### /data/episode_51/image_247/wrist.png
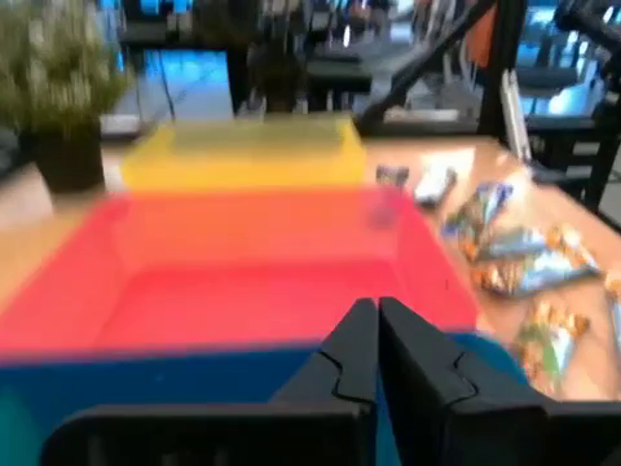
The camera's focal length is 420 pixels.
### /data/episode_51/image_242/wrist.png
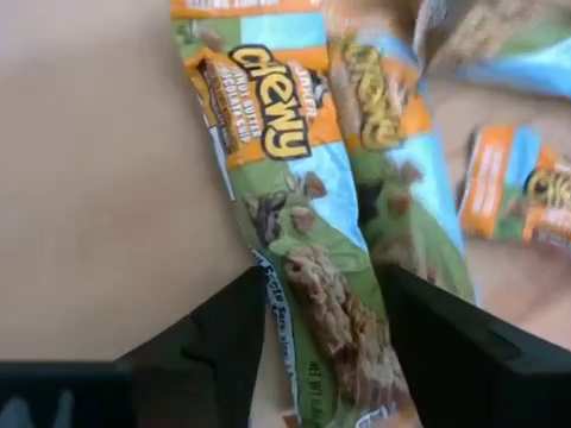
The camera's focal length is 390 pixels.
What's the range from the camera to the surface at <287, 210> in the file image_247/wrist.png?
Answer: 37.5 centimeters
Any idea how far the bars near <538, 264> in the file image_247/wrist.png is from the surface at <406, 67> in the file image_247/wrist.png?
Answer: 44.7 centimeters
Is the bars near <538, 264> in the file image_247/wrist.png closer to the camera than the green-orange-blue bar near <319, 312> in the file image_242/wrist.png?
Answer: No
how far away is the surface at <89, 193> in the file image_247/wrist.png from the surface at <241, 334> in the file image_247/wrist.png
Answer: 35.3 centimeters
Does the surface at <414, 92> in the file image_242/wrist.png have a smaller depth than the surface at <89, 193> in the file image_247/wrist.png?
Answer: Yes
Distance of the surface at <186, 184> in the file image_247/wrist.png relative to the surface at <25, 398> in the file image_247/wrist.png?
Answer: 28.6 centimeters
